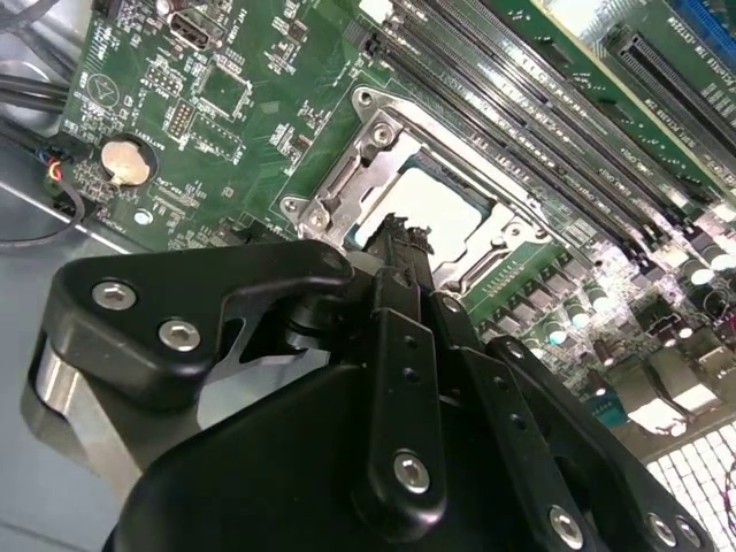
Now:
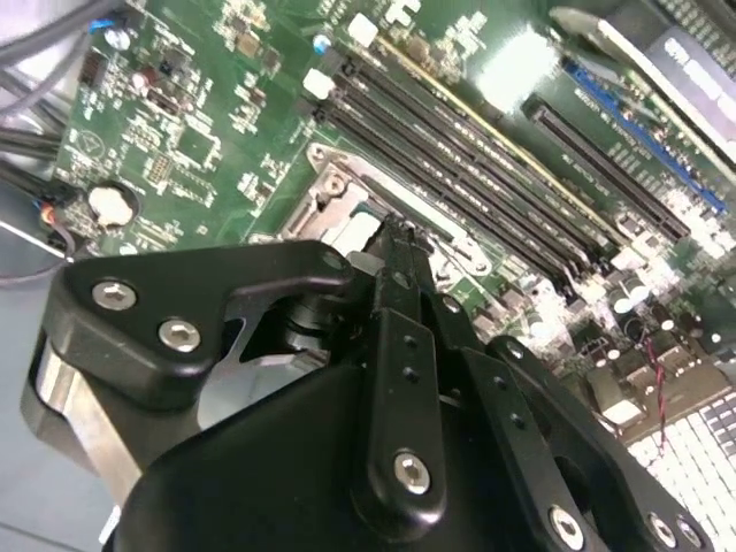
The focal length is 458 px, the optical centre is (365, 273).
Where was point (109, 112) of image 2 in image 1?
[126, 50]
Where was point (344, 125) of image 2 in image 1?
[398, 63]
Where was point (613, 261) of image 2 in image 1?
[697, 223]
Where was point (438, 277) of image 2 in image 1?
[493, 246]
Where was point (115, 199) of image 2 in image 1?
[131, 155]
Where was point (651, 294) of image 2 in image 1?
[731, 265]
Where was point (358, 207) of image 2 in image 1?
[408, 162]
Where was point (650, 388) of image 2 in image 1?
[722, 371]
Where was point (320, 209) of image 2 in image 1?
[364, 165]
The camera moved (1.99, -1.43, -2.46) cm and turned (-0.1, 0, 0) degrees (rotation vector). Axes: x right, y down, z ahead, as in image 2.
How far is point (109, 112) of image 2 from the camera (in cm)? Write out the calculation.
Same point in image 1: (126, 50)
Lens distortion: small
Without the rotation = (126, 50) rotated by (0.1, 0, 0) degrees = (126, 49)
Shift in y = 49 - 112 = -63 px
Pixels from centre = 49 - 273 = -224 px
Depth = (focal length * move down - pixels from centre * move ahead) / shift = (458 * (-1.43) - (-224) * (-2.46)) / (-63) = (-654.94 - 551.04) / (-63) = -1205.98 / (-63) = 19.1 cm
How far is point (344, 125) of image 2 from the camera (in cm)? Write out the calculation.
Same point in image 1: (398, 63)
Lens distortion: small
Without the rotation = (398, 63) rotated by (0.1, 0, 0) degrees = (398, 62)
Shift in y = 62 - 125 = -63 px
Pixels from centre = 62 - 273 = -211 px
Depth = (focal length * move down - pixels from centre * move ahead) / shift = (458 * (-1.43) - (-211) * (-2.46)) / (-63) = (-654.94 - 519.06) / (-63) = -1174 / (-63) = 18.6 cm
